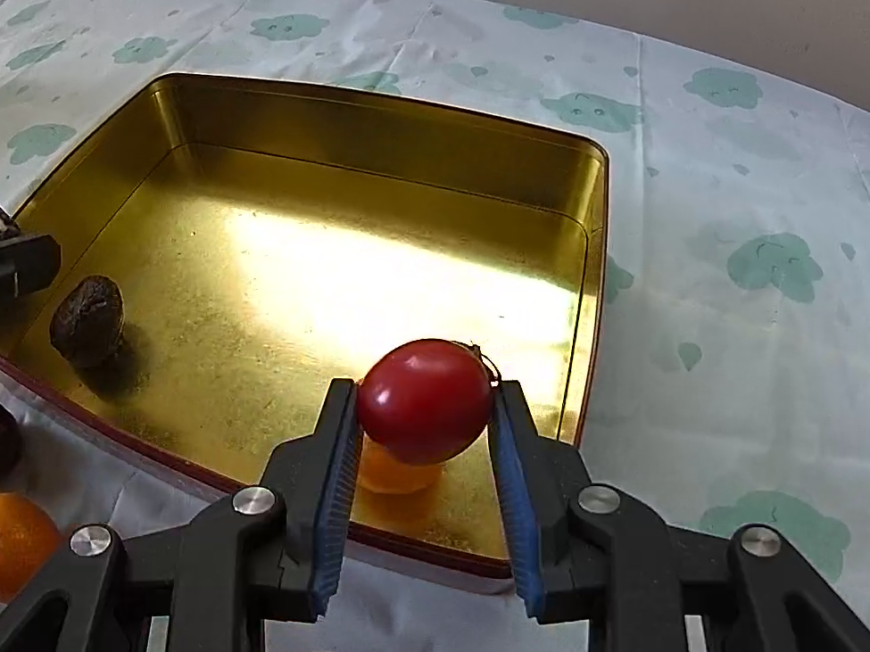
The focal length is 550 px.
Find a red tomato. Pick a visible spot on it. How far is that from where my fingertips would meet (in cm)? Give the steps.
Where the fingertips would meet: at (429, 409), depth ≈ 12.9 cm
Red tomato: at (425, 401), depth ≈ 10.7 cm
Ahead = object depth - fingertip depth = 10.7 - 12.9 = -2.2 cm
Right of the fingertips ≈ -0.1 cm
Down from the fingertips ≈ -0.8 cm
Straight-line distance = √(ahead² + right² + down²) = √((-2.2)² + (-0.1)² + (-0.8)²) = 2.3 cm
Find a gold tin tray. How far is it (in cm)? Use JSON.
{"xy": [281, 233], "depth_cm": 25.4}
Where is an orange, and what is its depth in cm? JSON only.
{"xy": [8, 534], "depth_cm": 12.4}
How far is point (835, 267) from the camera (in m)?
0.245
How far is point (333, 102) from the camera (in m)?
0.253
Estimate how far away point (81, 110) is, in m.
0.334
